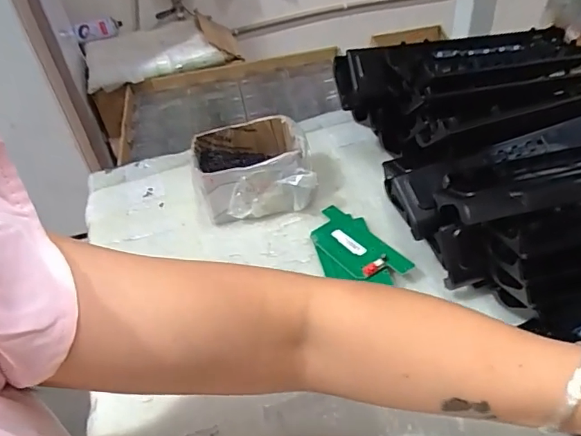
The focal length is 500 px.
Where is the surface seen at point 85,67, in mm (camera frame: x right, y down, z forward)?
(-668, -491, 1613)

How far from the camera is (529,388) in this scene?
26.7cm

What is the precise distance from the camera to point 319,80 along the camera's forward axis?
62.58 inches

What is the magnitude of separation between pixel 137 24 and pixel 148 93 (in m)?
0.343

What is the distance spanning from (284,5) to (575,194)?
166.2 centimetres

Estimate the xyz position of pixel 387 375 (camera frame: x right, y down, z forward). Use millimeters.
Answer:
(56, 91, 286)

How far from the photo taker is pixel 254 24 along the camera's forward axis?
1934 millimetres

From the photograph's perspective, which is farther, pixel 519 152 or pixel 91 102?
pixel 91 102

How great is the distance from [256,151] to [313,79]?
3.383ft

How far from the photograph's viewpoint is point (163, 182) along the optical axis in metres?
0.664

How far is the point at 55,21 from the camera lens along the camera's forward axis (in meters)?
1.549

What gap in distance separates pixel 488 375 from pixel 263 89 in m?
1.468

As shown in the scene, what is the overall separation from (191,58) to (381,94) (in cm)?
117.3

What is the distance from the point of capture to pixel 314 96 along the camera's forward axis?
5.306 feet

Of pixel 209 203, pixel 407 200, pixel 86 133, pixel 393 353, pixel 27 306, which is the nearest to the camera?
pixel 27 306

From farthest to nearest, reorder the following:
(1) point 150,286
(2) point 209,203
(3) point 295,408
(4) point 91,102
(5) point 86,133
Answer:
1. (4) point 91,102
2. (5) point 86,133
3. (2) point 209,203
4. (3) point 295,408
5. (1) point 150,286

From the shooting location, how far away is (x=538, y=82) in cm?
56.0

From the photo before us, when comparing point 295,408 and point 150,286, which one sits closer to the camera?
point 150,286

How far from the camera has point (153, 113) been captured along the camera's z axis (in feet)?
5.023

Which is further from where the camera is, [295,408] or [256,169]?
[256,169]

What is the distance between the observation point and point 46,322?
0.206 metres

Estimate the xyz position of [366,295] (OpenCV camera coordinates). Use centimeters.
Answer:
(4.5, 4.6, 29.4)

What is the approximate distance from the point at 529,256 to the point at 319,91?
1.291 m
